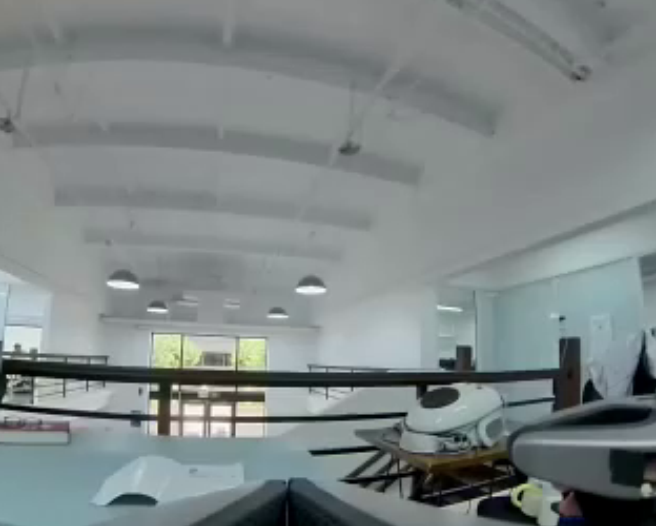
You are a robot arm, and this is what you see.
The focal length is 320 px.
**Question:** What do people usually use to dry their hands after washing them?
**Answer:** A towel

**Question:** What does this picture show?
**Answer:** It shows a large white indoor space with a high beamed ceiling, seen from a low viewpoint near a table and a dark railing.

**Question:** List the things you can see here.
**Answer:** There are hanging lamps, ceiling beams, tall windows, a dark railing, a white sheet-like item, a rounded white device on a wooden stand and a grey machine part.

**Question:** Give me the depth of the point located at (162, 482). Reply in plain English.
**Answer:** Estimated at 0.56 m.

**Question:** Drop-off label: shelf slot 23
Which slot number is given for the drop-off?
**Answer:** The drop-off is slot 23.

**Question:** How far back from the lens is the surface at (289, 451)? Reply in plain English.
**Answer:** About 0.98 m from the camera.

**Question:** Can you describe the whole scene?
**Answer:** A bright room with white walls and a high ceiling stretches back to tall windows with greenery outside. Dome-shaped lamps hang from the ceiling, and a dark railing crosses the view. In front are a pale surface with a white sheet-like item on it, a rounded white device on a wooden stand, and part of a grey machine at the right.

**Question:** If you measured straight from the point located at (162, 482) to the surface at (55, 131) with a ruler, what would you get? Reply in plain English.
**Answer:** Looks like 4.54 m.

